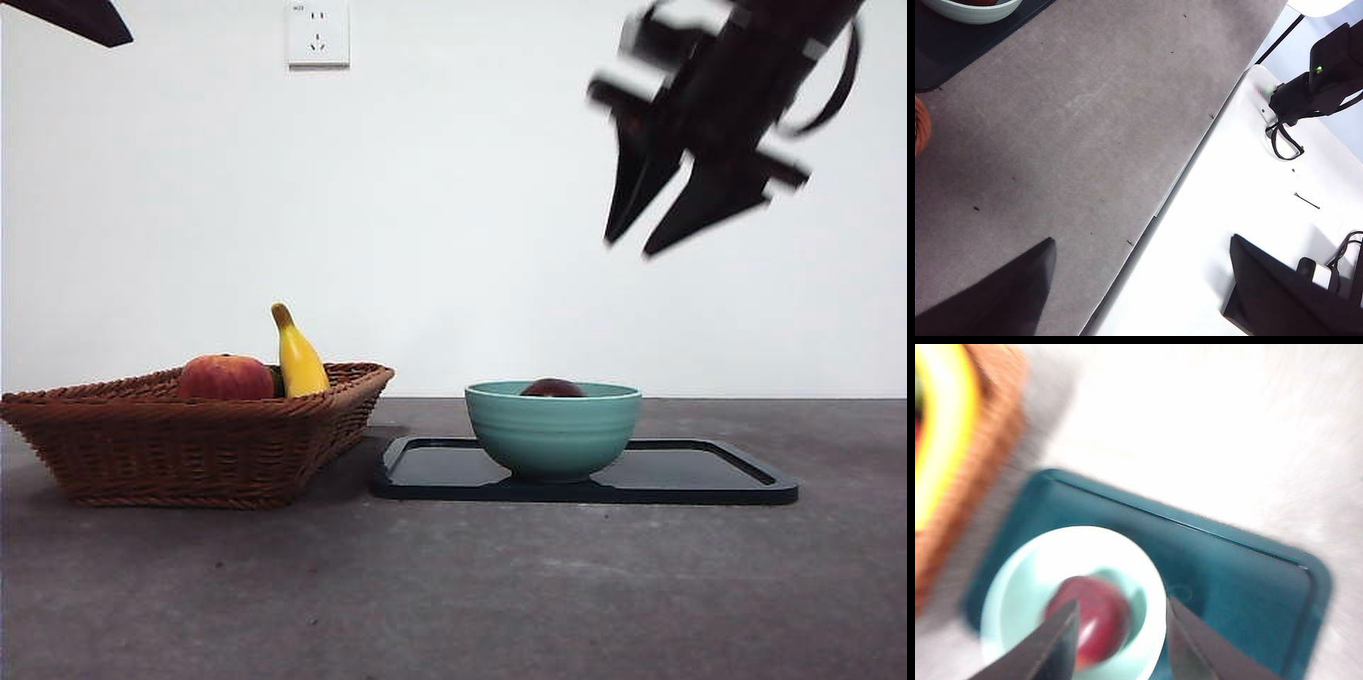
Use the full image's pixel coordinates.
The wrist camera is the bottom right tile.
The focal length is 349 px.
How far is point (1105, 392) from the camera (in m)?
0.343
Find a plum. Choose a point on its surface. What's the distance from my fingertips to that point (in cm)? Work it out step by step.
Where the fingertips would meet: at (1123, 609), depth ≈ 12.3 cm
Plum: at (1092, 619), depth ≈ 22.5 cm
Ahead = object depth - fingertip depth = 22.5 - 12.3 = 10.2 cm
Right of the fingertips ≈ -1.9 cm
Down from the fingertips ≈ 3.1 cm
Straight-line distance = √(ahead² + right² + down²) = √(10.2² + (-1.9)² + 3.1²) = 10.8 cm
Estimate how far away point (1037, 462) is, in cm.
33.7
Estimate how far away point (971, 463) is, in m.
0.281
